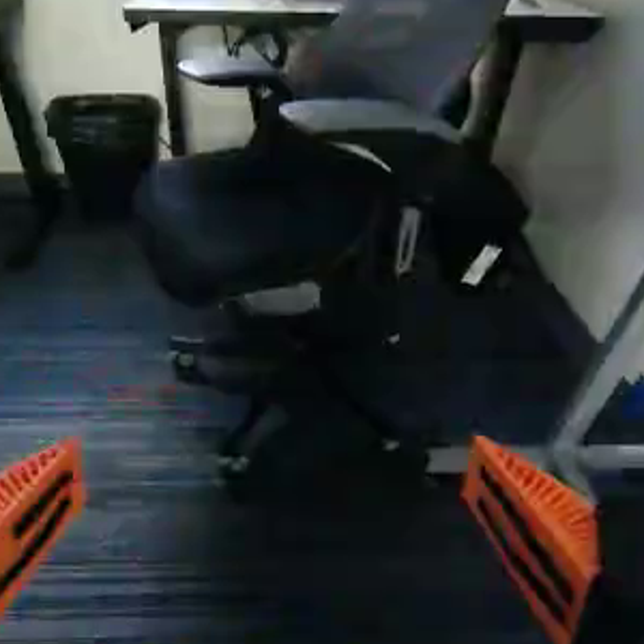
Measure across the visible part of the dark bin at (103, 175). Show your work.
Actual size ≈ 43.5 cm
Edge pixels: (103, 95), (103, 220)
Apparent size = 220 - 95 = 125 px
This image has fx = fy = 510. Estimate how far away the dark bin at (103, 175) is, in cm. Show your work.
Depth = focal length * actual size / apparent size = 510 * 43.5 / 125 = 177.5 cm
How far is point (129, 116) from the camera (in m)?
1.765
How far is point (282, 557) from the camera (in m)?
1.005
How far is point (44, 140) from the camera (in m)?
1.946
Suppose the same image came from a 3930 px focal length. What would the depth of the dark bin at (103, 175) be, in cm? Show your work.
Depth = focal length * actual size / apparent size = 3930 * 43.5 / 125 = 1367.6 cm
